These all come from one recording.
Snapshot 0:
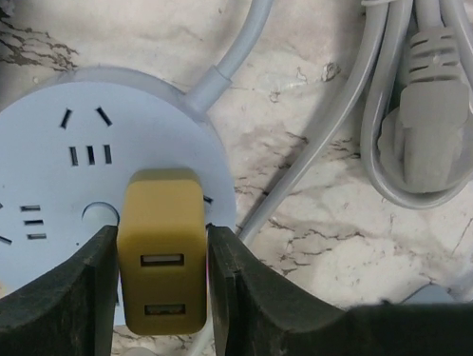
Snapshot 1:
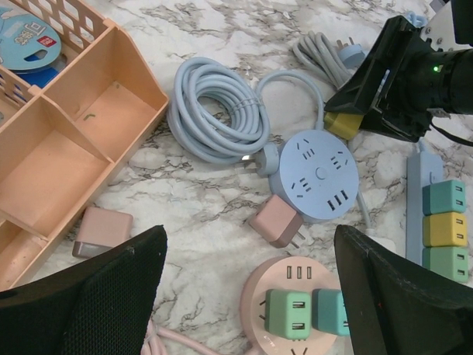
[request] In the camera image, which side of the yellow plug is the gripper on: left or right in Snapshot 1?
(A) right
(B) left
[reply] B
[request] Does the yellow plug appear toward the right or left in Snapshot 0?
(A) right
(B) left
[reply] B
